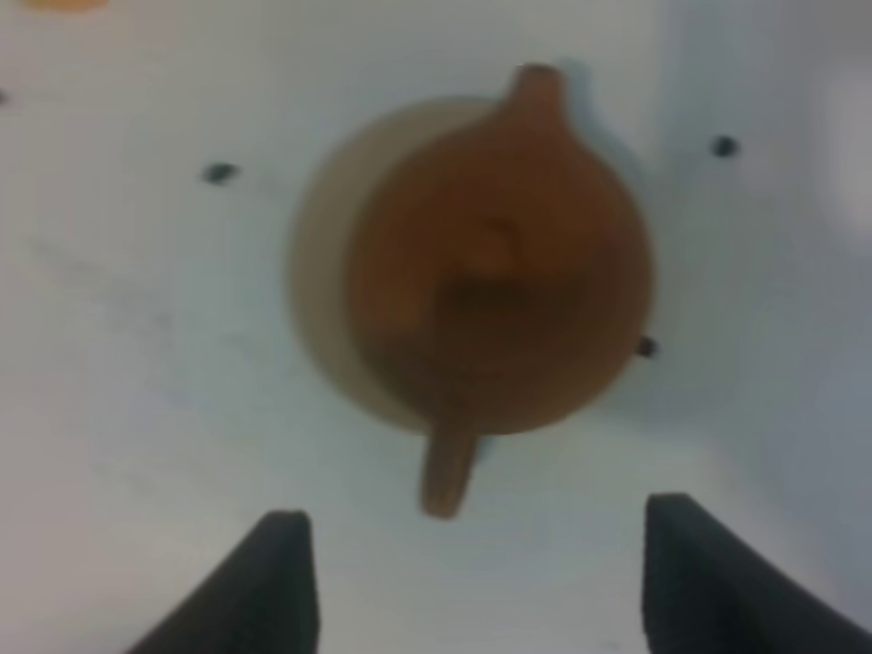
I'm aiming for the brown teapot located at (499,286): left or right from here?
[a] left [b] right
b
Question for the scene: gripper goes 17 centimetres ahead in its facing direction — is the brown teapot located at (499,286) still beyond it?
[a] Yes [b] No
b
